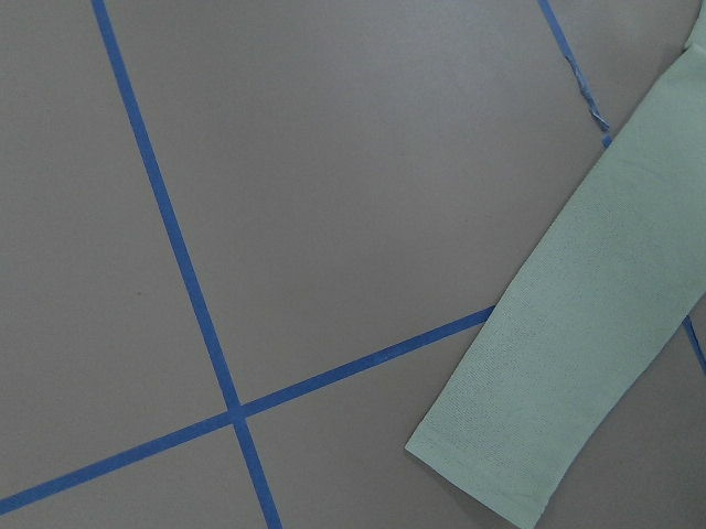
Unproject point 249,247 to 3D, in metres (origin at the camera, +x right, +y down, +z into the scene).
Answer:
(-0.084, -0.016, 0.418)

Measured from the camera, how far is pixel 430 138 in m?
0.460

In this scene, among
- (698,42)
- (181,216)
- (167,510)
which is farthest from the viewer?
(698,42)

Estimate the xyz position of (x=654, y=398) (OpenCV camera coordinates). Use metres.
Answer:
(0.266, 0.116, 0.452)

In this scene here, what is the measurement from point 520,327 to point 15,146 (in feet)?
1.433

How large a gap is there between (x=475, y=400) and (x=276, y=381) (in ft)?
0.538

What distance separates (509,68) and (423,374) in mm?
297

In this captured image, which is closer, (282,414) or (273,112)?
(282,414)

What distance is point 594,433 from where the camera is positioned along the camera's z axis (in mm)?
438

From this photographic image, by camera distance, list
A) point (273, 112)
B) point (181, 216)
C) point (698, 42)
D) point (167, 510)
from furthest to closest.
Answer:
point (698, 42) → point (273, 112) → point (181, 216) → point (167, 510)

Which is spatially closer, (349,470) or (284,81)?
(349,470)

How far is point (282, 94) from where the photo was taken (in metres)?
0.445

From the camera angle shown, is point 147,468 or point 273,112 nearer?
point 147,468

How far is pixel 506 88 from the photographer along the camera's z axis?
481mm

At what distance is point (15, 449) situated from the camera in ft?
1.205

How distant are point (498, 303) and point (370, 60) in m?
0.246

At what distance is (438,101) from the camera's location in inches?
18.41

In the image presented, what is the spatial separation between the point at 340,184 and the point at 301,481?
0.241 meters

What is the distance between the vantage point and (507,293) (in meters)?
0.445

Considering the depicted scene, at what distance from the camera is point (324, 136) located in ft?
1.459

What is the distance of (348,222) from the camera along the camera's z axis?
1.426ft

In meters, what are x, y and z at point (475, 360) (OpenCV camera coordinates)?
(0.102, 0.078, 0.430)

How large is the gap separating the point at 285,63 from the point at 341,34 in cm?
6.0
